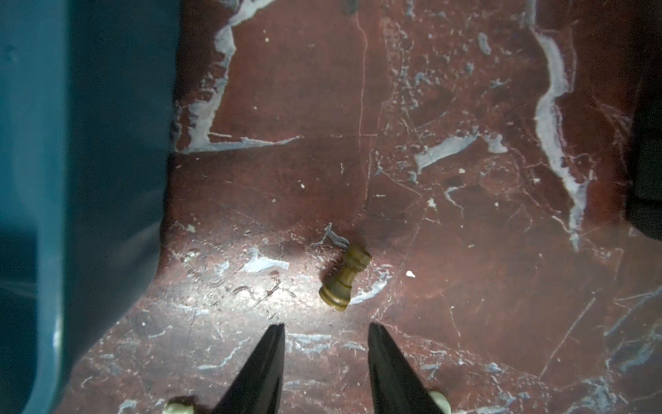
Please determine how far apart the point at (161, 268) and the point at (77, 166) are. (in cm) I'd say 8.8 cm.
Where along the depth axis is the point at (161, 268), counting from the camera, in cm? Looks like 12.8 cm.
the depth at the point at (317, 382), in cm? 14.7 cm from the camera.
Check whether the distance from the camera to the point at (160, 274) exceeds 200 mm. No
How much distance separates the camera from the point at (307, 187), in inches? Roughly 4.9 in from the viewpoint.
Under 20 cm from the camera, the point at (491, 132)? Yes
